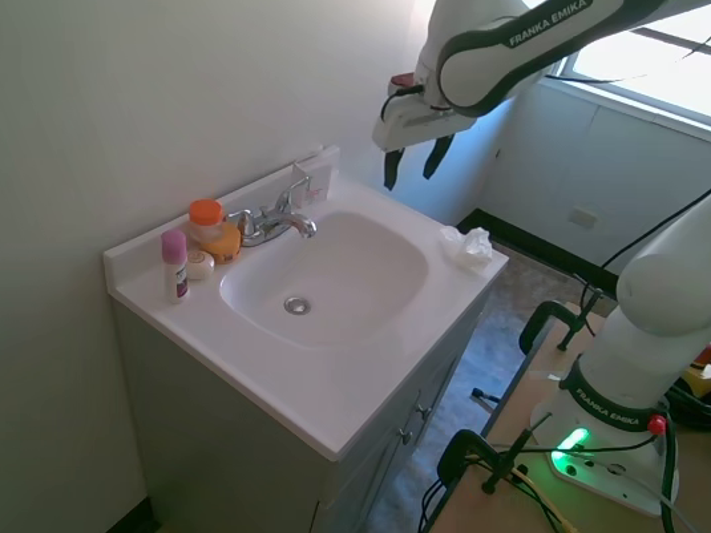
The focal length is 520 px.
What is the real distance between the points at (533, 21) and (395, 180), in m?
0.36
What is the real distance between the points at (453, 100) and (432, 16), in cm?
14.9
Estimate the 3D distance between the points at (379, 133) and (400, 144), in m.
0.04
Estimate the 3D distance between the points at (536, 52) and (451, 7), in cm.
16.5
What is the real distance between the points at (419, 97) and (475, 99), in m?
0.16
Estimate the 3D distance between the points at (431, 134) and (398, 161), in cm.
6.6
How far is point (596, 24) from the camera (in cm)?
53.9
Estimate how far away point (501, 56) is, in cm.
60.2
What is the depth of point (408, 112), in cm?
78.1
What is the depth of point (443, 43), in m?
0.72
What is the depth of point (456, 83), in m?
0.64
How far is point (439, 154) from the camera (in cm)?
91.5
